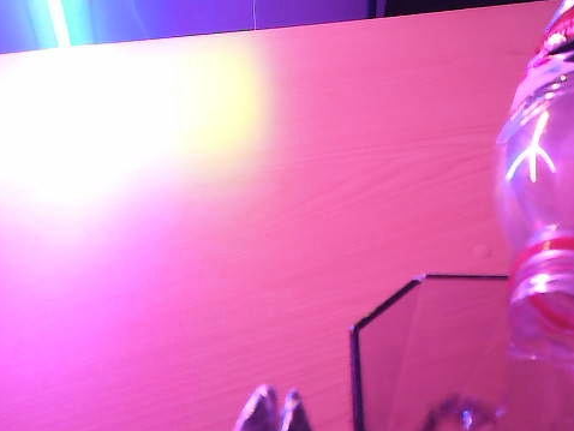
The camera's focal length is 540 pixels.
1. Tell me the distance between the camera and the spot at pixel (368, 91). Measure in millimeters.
roughly 542 mm
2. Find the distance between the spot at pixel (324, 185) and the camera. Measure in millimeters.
roughly 401 mm
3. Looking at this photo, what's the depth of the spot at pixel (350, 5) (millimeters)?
roughly 1961 mm
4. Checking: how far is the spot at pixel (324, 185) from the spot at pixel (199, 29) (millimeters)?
roughly 1592 mm
